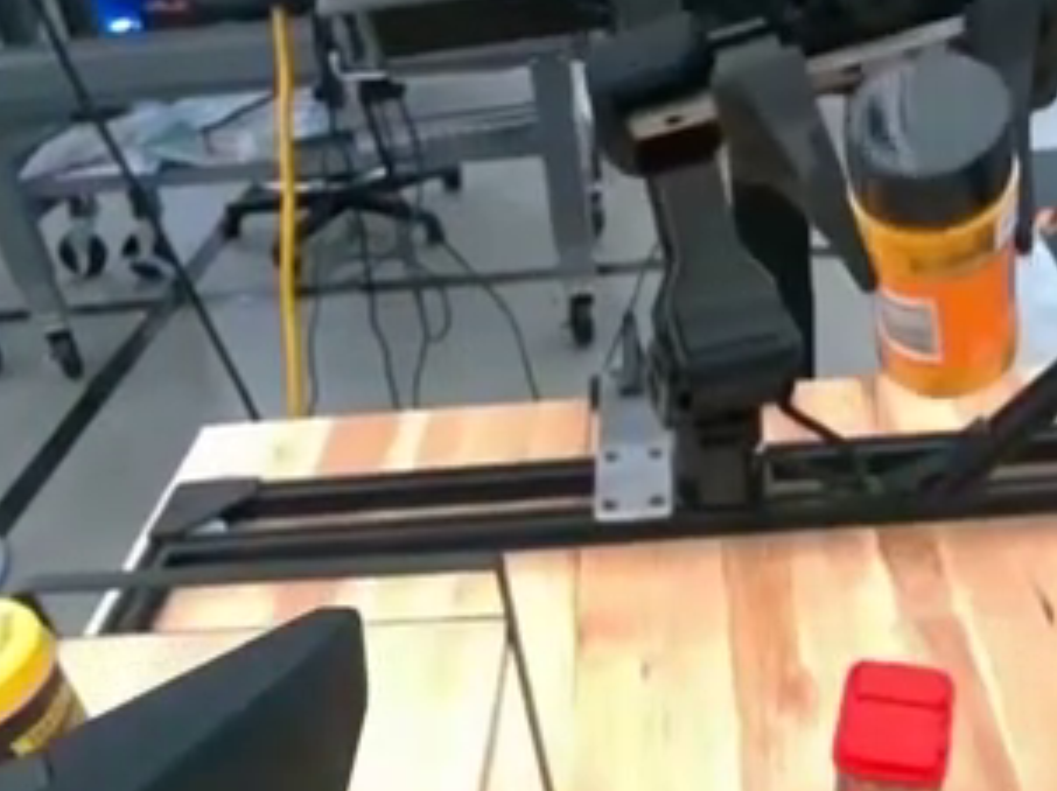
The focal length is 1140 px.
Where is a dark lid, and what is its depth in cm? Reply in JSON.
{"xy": [929, 110], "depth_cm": 30.4}
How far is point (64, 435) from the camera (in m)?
2.281
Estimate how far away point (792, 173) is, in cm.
35.9
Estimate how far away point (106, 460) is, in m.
2.233
